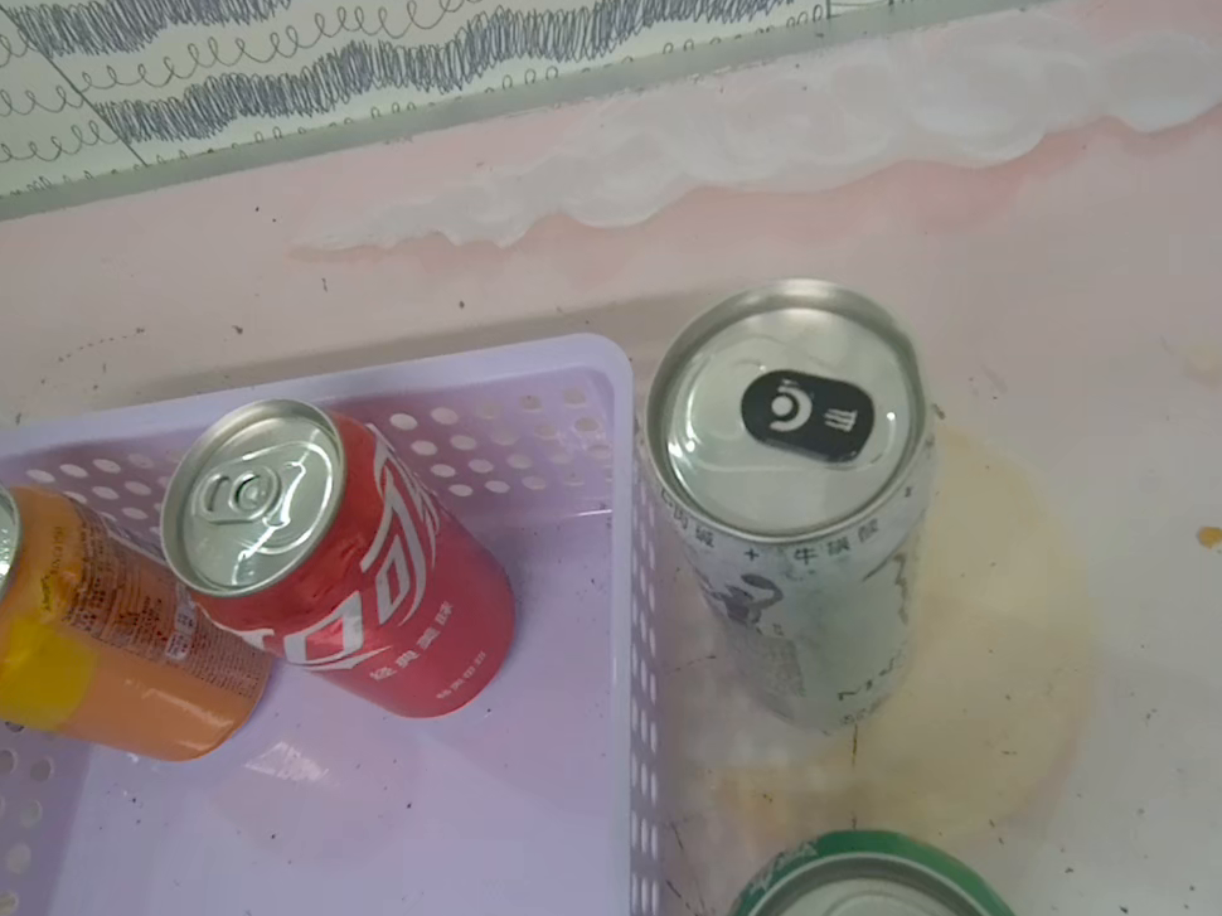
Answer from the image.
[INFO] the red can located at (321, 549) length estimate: 4.6 in
